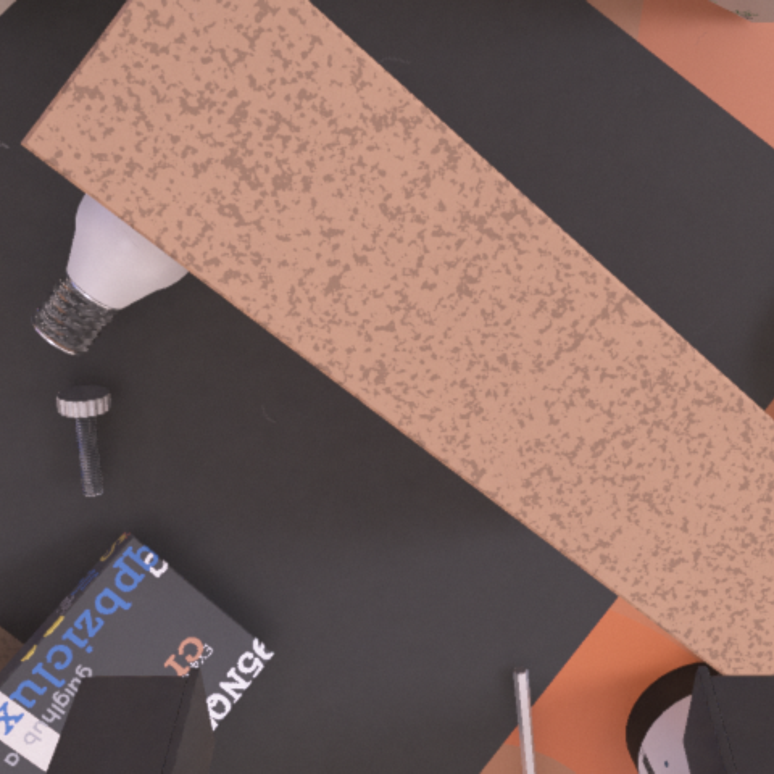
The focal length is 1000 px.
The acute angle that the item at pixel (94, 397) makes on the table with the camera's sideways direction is 89 deg.
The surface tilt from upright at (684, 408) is 90 deg.
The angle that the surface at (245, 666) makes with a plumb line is 61 deg.
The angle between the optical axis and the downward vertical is 20 deg.
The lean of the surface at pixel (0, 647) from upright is 0 deg.
